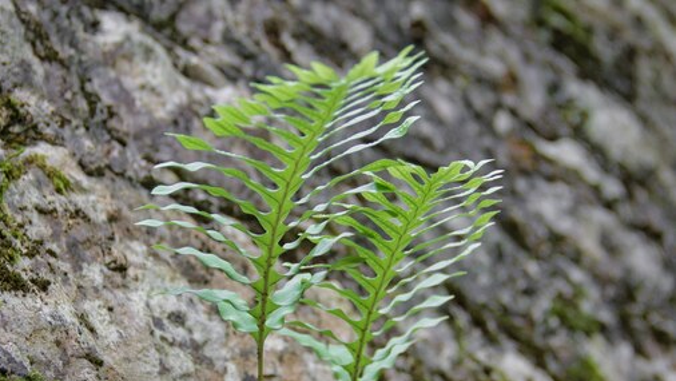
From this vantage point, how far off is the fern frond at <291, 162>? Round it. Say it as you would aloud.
Twenty-four inches.
